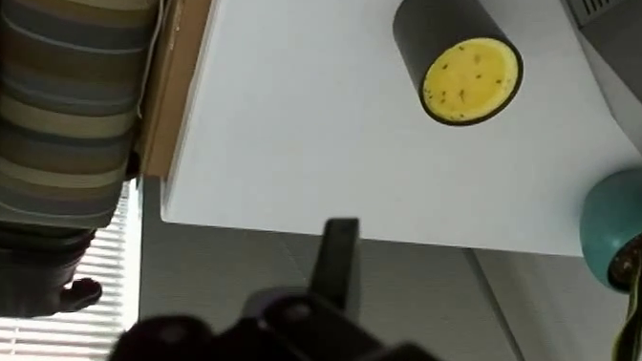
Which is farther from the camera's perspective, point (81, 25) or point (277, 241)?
point (277, 241)

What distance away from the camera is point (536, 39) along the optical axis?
0.671m

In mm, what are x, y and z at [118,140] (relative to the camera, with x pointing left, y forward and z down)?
(204, 757, -41)

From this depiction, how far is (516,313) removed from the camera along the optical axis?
1.436m

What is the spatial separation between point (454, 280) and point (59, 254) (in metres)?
0.749

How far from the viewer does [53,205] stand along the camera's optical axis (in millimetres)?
775

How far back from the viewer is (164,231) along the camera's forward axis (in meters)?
1.340

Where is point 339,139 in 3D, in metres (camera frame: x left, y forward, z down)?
(-0.020, 0.720, -0.042)

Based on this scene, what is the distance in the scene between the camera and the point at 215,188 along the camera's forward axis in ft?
2.424

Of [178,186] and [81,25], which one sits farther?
[178,186]

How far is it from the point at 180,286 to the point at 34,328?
225mm

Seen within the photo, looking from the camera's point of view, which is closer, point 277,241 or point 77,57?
point 77,57

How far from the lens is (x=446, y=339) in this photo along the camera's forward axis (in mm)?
1337

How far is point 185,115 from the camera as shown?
691mm

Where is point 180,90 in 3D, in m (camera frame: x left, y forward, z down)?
(0.130, 0.685, -0.085)

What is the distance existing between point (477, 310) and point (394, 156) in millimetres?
761

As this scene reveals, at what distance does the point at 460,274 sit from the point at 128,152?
0.859m

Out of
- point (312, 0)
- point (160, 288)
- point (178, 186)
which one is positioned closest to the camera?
point (312, 0)

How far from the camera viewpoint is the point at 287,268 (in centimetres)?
133.5

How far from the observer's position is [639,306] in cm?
74.1

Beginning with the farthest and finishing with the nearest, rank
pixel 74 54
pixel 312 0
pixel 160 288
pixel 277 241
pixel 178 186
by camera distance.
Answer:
pixel 277 241 → pixel 160 288 → pixel 178 186 → pixel 74 54 → pixel 312 0

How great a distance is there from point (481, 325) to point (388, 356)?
1.354 metres

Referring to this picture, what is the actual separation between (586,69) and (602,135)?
10.3 cm
